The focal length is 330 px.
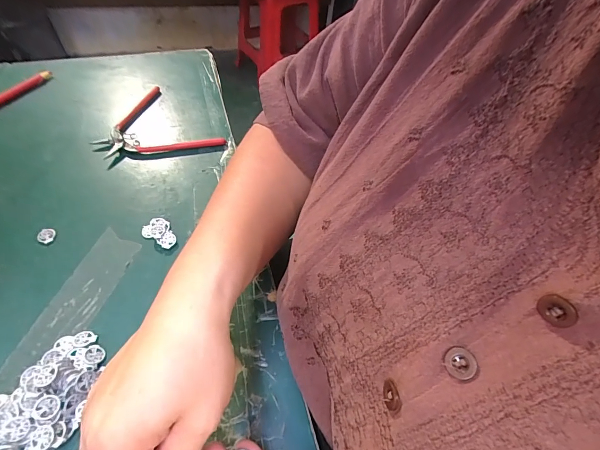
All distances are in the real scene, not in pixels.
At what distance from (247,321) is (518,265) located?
208mm

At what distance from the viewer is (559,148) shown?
0.413 ft

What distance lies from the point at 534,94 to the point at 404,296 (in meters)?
0.102

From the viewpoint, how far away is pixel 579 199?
12.3 cm

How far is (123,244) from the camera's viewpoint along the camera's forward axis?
0.315m

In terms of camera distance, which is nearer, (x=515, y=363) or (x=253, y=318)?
(x=515, y=363)

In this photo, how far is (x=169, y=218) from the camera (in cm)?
33.5

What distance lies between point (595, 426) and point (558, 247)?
0.201 ft

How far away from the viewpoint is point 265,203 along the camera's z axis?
236 millimetres

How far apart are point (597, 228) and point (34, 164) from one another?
0.482 m

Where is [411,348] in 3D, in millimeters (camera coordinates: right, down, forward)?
(51, 56, 149)

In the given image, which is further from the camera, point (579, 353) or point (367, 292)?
point (367, 292)

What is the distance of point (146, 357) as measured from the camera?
0.516ft

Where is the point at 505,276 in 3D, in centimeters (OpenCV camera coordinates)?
(8.7, 2.2, 13.9)

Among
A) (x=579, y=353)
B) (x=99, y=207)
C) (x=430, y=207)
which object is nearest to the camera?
(x=579, y=353)

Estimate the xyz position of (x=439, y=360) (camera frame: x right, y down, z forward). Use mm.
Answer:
(61, 59, 142)

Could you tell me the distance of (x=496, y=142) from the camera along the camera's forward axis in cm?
14.2

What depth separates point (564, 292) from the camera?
0.395 ft

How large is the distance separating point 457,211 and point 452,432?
0.093 metres

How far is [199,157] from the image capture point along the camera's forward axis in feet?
1.289

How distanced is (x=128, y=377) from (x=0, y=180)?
328 millimetres

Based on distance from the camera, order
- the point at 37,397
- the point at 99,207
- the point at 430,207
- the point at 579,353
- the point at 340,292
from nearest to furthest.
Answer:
the point at 579,353 < the point at 430,207 < the point at 340,292 < the point at 37,397 < the point at 99,207
